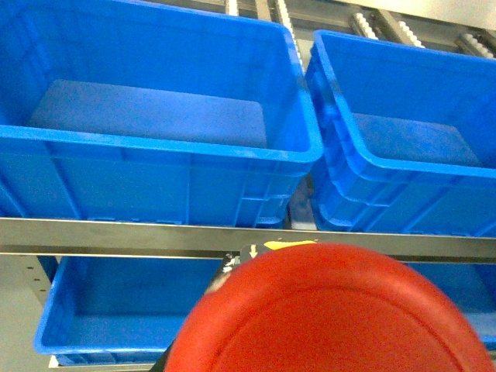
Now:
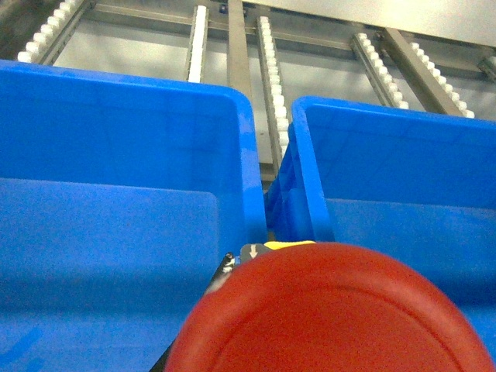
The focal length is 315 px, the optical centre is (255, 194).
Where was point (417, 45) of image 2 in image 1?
[403, 23]
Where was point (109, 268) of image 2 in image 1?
[199, 136]
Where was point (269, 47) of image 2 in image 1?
[286, 21]
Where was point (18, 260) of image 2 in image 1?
[145, 129]
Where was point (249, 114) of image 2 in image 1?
[289, 36]
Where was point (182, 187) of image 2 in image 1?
[238, 97]
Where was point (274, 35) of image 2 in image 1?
[289, 14]
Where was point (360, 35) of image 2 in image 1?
[357, 14]
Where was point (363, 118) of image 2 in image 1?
[356, 45]
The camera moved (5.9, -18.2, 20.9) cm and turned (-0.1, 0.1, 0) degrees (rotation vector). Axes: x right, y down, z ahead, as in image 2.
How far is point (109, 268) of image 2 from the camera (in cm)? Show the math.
Same point in image 1: (199, 136)
Lens distortion: small
Without the rotation = (199, 136) rotated by (0.1, -0.1, 0) degrees = (198, 135)
Disparity in y = 135 - 268 = -133 px
Pixels from centre = 135 - 194 = -59 px
Depth = (focal length * move down - pixels from centre * move ahead) / disparity = (315 * (-18.2) - (-59) * 20.9) / (-133) = (-5733 - (-1233.1)) / (-133) = -4499.9 / (-133) = 33.8 cm
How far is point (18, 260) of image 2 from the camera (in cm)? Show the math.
Same point in image 1: (145, 129)
Lens distortion: small
Without the rotation = (145, 129) rotated by (0.1, -0.1, 0) degrees = (144, 128)
Disparity in y = 128 - 260 = -132 px
Pixels from centre = 128 - 194 = -66 px
Depth = (focal length * move down - pixels from centre * move ahead) / disparity = (315 * (-18.2) - (-66) * 20.9) / (-132) = (-5733 - (-1379.4)) / (-132) = -4353.6 / (-132) = 33.0 cm
